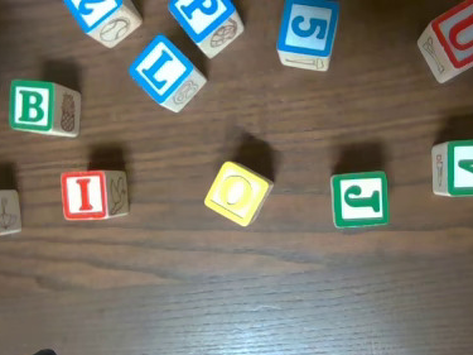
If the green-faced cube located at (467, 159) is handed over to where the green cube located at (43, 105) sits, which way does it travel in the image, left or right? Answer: Left
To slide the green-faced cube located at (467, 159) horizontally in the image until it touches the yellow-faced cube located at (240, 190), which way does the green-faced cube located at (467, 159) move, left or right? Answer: Left
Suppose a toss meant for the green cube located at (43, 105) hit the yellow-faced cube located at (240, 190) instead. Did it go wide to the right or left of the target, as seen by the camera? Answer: Right
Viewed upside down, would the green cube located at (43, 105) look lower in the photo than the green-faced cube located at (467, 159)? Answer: Yes
